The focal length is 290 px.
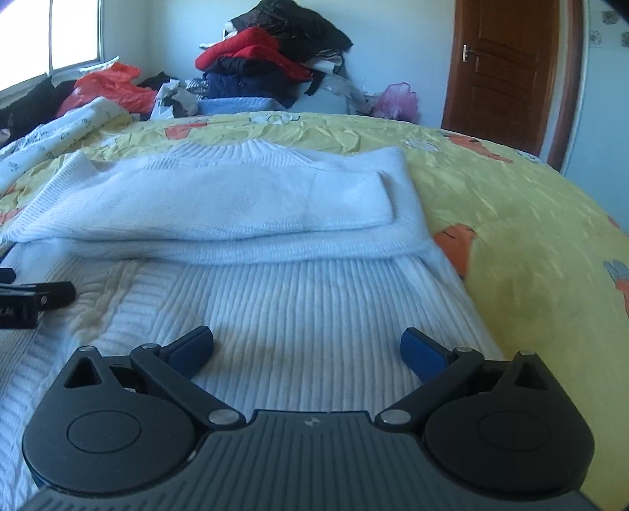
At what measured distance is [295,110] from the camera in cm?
156.2

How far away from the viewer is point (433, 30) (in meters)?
1.483

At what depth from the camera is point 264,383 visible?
0.399 feet

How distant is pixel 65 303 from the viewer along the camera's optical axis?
145 mm

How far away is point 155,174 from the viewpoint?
10.86 inches

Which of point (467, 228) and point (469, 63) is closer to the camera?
point (467, 228)

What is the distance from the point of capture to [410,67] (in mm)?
1714

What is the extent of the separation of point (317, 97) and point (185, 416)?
1.810 m

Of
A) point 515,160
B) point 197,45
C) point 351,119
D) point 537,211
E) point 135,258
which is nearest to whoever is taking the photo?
point 135,258

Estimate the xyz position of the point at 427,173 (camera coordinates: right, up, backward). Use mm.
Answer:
(149, 110, -334)

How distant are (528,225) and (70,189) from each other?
0.524 meters

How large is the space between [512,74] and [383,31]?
103.5cm

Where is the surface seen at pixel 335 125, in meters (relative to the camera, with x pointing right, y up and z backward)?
(0.050, 0.245, -0.490)

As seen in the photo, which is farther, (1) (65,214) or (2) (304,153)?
(2) (304,153)

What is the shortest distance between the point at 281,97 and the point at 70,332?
164.1 centimetres

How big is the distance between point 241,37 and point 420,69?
51.24 inches

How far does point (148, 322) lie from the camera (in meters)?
0.143

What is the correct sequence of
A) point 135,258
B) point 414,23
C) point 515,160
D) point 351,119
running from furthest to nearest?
point 414,23 > point 351,119 > point 515,160 > point 135,258

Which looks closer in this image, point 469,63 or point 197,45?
point 469,63

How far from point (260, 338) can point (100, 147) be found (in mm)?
537

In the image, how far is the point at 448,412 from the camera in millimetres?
53

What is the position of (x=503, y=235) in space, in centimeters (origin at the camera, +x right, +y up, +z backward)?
(18.2, 2.4, -22.7)

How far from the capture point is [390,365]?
129 mm
